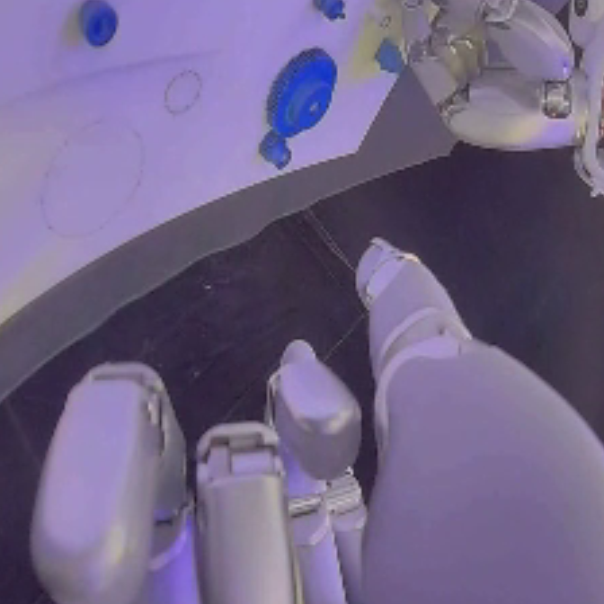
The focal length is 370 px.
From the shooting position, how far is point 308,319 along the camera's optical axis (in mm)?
926

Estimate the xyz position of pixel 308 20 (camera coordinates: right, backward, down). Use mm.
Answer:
(-4, -235, -156)

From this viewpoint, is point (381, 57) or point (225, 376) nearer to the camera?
point (381, 57)

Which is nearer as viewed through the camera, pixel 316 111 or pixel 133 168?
pixel 133 168

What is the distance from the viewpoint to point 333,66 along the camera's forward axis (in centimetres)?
27.2

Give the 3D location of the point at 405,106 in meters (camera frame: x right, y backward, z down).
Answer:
(0.121, -0.445, -0.207)

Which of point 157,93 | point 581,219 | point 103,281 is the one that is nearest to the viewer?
point 157,93

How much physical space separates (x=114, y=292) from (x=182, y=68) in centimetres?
15.2

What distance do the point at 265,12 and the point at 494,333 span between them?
0.959m

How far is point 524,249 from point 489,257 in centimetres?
10.2

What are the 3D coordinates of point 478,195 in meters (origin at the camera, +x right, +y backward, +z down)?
(0.460, -0.905, -0.249)

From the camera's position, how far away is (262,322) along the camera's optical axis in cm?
89.2

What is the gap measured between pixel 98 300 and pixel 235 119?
14.7cm

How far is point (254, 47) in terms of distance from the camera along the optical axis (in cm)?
22.4

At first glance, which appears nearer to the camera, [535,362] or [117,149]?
[117,149]

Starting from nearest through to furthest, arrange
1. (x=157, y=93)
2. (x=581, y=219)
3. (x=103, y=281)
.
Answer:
(x=157, y=93)
(x=103, y=281)
(x=581, y=219)

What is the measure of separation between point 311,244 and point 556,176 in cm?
67.2

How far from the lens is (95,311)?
278 millimetres

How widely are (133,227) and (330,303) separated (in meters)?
0.725

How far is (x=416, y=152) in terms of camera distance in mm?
613

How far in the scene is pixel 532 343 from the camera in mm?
907

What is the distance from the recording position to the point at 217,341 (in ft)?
2.820

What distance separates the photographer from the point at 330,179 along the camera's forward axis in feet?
1.494
